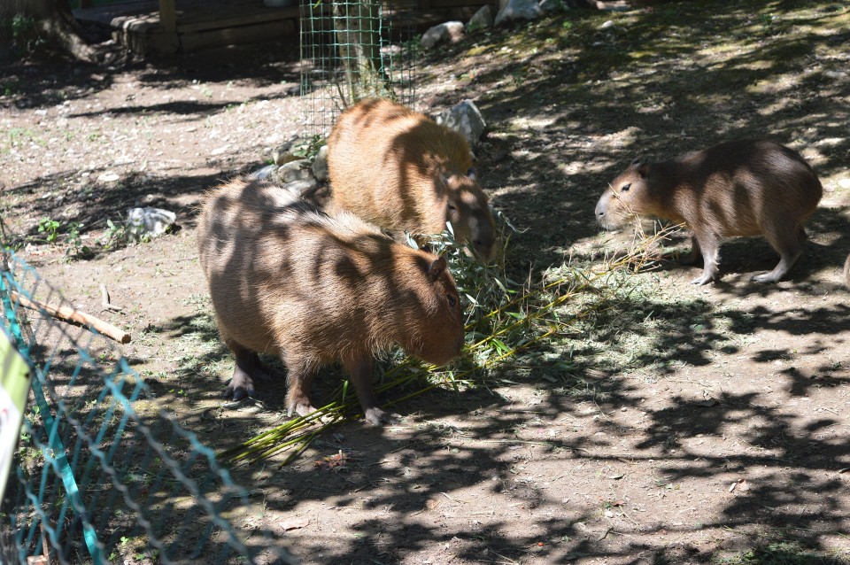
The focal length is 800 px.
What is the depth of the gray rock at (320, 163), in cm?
797.3
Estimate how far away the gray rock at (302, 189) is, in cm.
802.3
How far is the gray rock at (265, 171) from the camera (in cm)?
835.2
